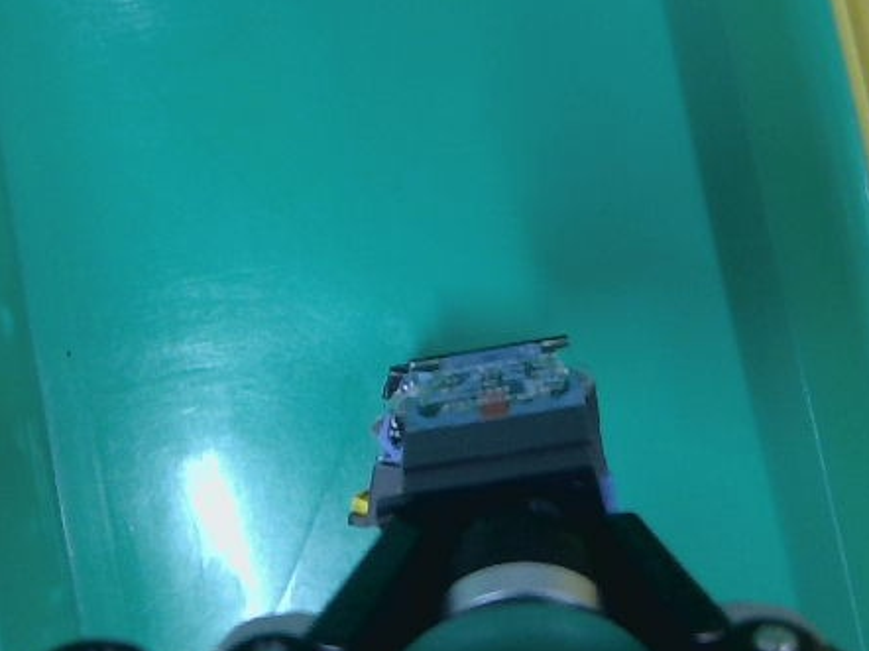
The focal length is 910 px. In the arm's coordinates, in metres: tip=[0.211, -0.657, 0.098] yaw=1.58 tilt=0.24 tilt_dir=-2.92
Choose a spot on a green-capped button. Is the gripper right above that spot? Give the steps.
Green-capped button: pixel (490, 423)
Going straight down, the gripper lands at: (506, 483)
Gap right in the picture ≈ -0.003 m
Gap up in the picture ≈ 0.025 m
Picture right, in the arm's axes = (cos(yaw), sin(yaw)) = (cos(1.58), sin(1.58)) = (-0.009, 1.000)
Picture up, in the arm's axes = (-sin(yaw), cos(yaw)) = (-1.000, -0.009)
Move = gap right × picture right + gap up × picture up = -0.003 × (-0.009, 1.000) + 0.025 × (-1.000, -0.009) = (-0.025, -0.003) m
New position = tip + move = (0.211, -0.657) + (-0.025, -0.003) = (0.186, -0.660) m
Length of the move = √((-0.025)² + (-0.003)²) = 0.025 m
Lined up (within 0.02 m)? 0.025 ≥ 0.02, so no
